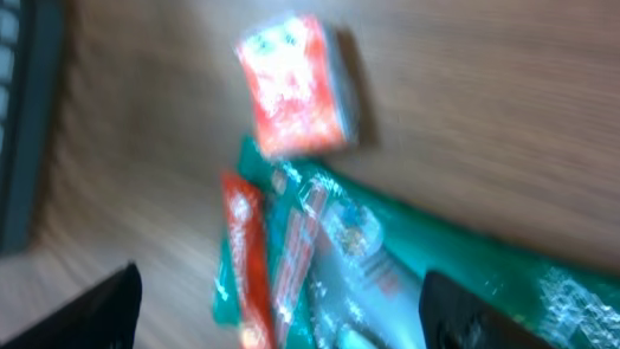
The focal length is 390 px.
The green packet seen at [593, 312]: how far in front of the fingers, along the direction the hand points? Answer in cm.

4.7

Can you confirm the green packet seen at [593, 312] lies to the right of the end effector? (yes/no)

yes

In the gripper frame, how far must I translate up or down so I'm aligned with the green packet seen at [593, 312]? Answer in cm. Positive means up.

-6.2

